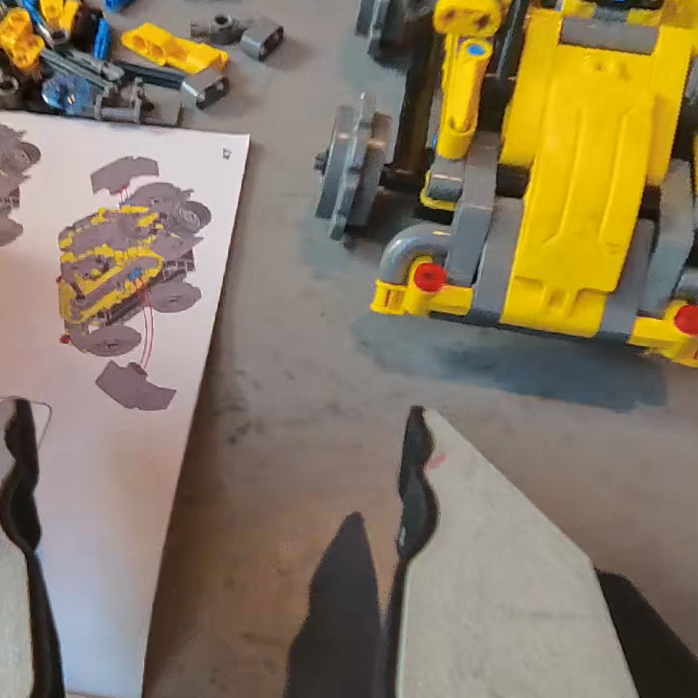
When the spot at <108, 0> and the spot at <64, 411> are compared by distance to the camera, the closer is the spot at <64, 411>.
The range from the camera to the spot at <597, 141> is 194 mm.
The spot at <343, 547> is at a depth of 179 mm.
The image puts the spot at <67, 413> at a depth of 176 mm.
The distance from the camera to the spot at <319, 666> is 162 mm.
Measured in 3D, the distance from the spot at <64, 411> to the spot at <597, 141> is 148 mm.
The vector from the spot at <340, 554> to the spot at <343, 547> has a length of 2 mm.
